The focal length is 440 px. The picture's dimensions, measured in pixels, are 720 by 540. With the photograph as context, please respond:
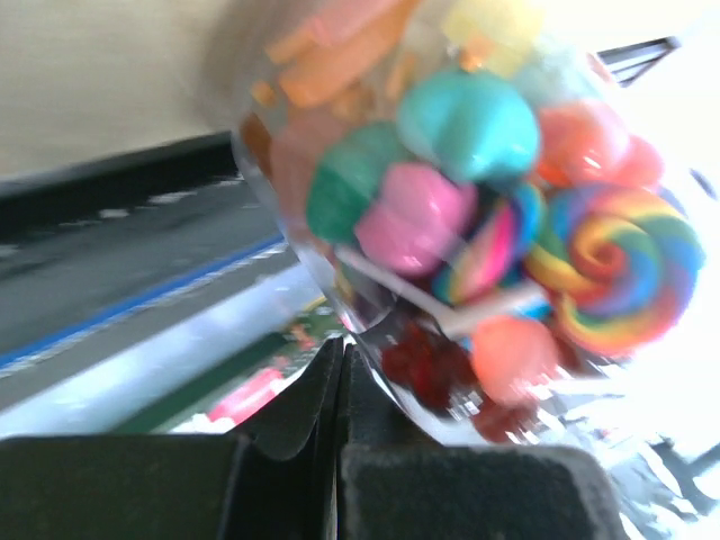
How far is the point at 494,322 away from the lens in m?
0.09

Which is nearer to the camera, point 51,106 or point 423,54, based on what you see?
point 51,106

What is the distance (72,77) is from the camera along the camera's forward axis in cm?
6.7

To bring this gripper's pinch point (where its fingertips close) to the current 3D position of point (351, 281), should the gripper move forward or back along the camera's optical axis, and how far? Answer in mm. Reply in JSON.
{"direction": "back", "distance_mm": 48}

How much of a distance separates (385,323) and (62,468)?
0.236ft

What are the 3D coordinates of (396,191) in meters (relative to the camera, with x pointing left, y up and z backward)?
(-0.006, 0.017, -0.093)

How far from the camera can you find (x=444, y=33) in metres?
0.10

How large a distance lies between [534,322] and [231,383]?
39.2cm

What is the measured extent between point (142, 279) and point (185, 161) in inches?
2.32

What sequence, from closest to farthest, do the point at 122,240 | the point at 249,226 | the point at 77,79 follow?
the point at 77,79, the point at 122,240, the point at 249,226

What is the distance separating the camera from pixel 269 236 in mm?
196

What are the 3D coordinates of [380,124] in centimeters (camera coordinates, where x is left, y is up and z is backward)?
(-0.3, 3.4, -10.0)

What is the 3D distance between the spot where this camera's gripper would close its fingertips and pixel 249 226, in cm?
6.0

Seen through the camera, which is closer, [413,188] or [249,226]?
[413,188]

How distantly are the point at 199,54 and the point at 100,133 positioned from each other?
0.078 ft

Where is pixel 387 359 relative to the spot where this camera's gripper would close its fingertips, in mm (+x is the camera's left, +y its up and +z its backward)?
(-13, 5, 49)

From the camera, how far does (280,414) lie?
8.3 cm

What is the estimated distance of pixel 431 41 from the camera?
10.0 centimetres

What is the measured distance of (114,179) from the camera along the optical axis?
0.10 m

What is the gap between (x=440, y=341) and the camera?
9.2 centimetres

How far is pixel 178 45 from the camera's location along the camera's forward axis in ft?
0.24

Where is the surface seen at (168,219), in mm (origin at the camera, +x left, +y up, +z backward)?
(57, 15, -125)

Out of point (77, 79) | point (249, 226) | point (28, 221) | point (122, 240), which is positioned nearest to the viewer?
point (77, 79)

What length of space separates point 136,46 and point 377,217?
52 mm

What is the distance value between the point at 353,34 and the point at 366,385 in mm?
80

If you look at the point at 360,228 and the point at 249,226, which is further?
the point at 249,226

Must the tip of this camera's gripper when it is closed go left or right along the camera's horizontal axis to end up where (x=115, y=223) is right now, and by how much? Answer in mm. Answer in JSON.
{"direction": "left", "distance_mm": 55}
